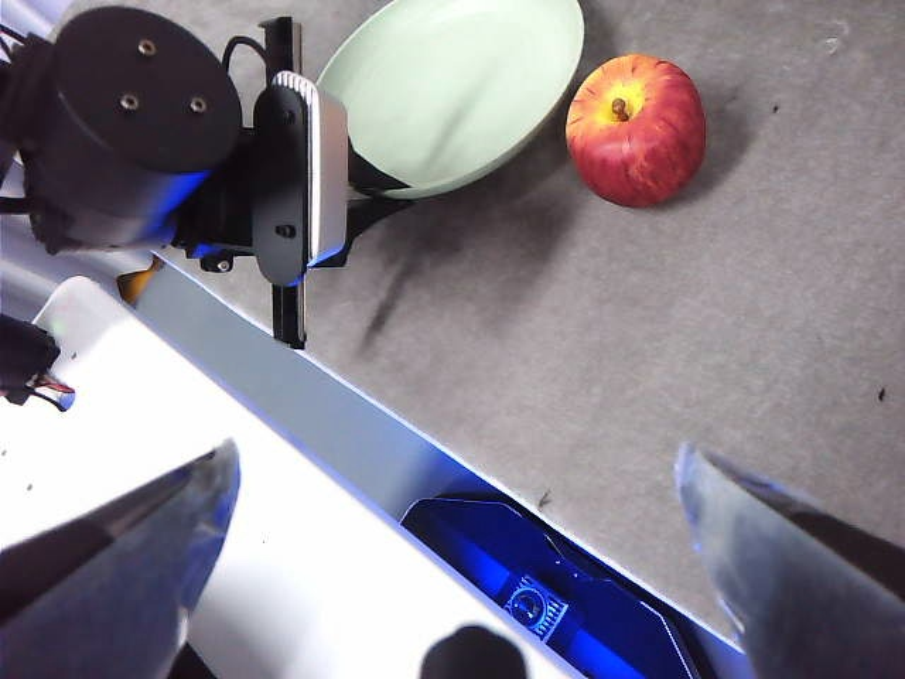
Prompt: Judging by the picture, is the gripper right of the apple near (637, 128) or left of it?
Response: left

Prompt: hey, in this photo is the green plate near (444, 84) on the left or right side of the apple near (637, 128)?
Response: left

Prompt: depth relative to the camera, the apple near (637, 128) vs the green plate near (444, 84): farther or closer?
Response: closer

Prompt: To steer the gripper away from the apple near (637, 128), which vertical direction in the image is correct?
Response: down

